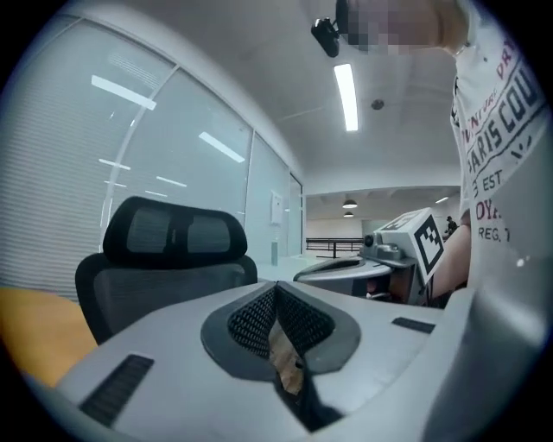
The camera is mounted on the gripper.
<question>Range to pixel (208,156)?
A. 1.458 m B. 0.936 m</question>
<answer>B</answer>
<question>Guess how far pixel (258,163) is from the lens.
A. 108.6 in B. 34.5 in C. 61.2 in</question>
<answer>C</answer>
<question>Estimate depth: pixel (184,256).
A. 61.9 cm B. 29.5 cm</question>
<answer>B</answer>
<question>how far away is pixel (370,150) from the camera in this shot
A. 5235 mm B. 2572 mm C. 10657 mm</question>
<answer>B</answer>
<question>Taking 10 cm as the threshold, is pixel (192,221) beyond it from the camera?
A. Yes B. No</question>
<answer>A</answer>
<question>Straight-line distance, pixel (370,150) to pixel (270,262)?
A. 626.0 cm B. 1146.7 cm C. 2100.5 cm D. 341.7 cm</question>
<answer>D</answer>
